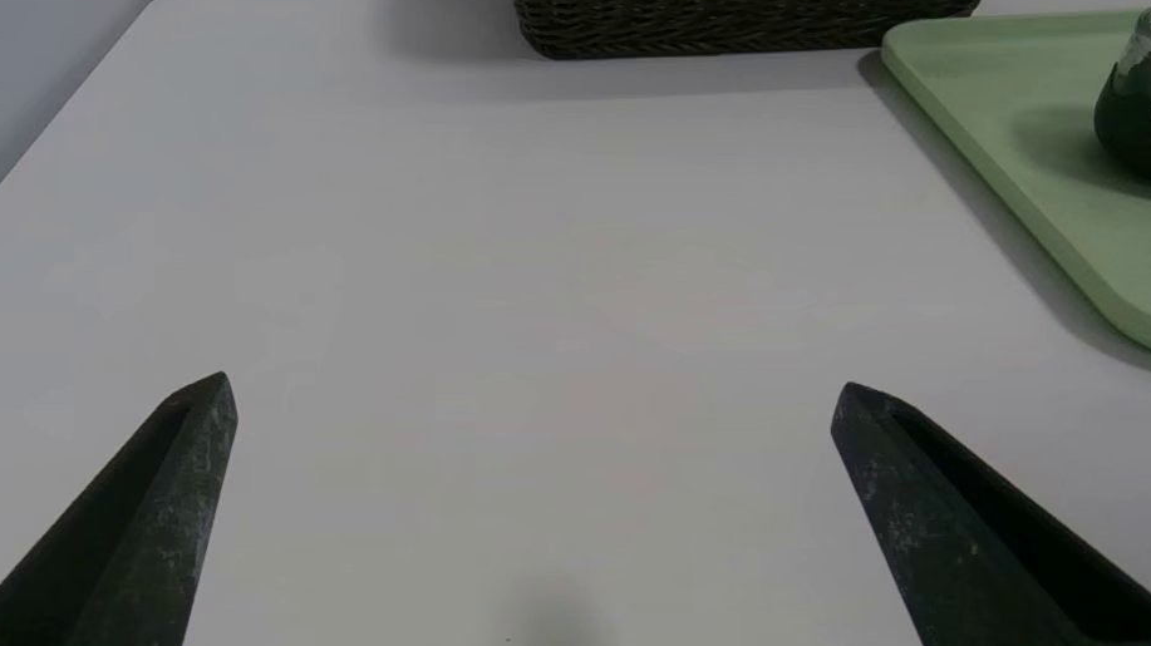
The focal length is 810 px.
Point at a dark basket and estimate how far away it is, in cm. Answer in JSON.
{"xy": [595, 13], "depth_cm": 40.8}
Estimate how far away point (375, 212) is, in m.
0.333
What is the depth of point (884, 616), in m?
0.191
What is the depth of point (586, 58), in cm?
43.3
